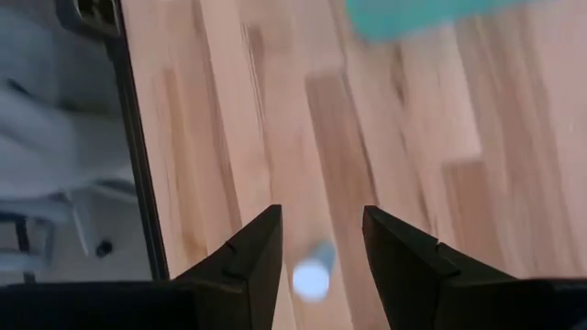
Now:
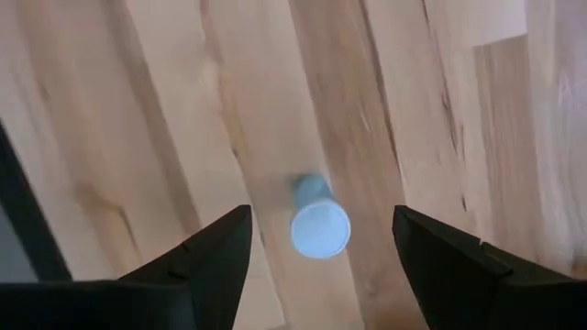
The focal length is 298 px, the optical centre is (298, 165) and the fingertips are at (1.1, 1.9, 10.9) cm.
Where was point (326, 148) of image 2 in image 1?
[333, 224]
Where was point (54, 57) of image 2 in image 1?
[185, 159]
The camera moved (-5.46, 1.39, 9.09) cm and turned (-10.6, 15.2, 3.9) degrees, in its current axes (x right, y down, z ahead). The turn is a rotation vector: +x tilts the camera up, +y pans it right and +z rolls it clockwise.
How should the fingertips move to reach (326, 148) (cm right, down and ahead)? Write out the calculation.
Match in image 1: (333, 224)
Lens distortion: small
Corrected for the turn = (333, 224) rotated by (10.6, -15.2, -3.9) degrees = (255, 168)
Shift in x = 255 − 326 = -71 px
Pixels from centre = 255 − 298 = -43 px
Depth = (focal length × move right − pixels from centre × move ahead) ÷ shift = (298 × (-5.46) − (-43) × 9.09) ÷ (-71) = (-1627.08 − (-390.87)) ÷ (-71) = -1236.21 ÷ (-71) = 17.4 cm
Right of the camera = (x − centre x) × depth ÷ focal length = (326 − 298) × 17.4 ÷ 298 = 1.6 cm
Down from the camera = (y − centre y) × depth ÷ focal length = (148 − 165) × 17.4 ÷ 298 = -1.0 cm
From the fingertips = (right, down, depth) − fingertips = (1.6, -1.0, 17.4) − (1.1, 1.9, 10.9) = (0.5, -2.9, 6.5) cm
Between the fingers? no
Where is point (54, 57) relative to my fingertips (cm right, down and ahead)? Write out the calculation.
Match in image 1: (185, 159)
Lens distortion: small
Corrected for the turn = (185, 159) rotated by (10.6, -15.2, -3.9) degrees = (76, 110)
Shift in y = 110 − 57 = 53 px
Pixels from centre = 110 − 165 = -55 px
Depth = (focal length × move down − pixels from centre × move ahead) ÷ shift = (298 × 1.39 − (-55) × 9.09) ÷ 53 = (414.22 − (-499.95)) ÷ 53 = 914.17 ÷ 53 = 17.2 cm
Right of the camera ≈ -14.3 cm
Down from the camera ≈ -6.3 cm
From the fingertips = (right, down, depth) − fingertips = (-14.3, -6.3, 17.2) − (1.1, 1.9, 10.9) = (-15.4, -8.2, 6.3) cm
Between the fingers? no
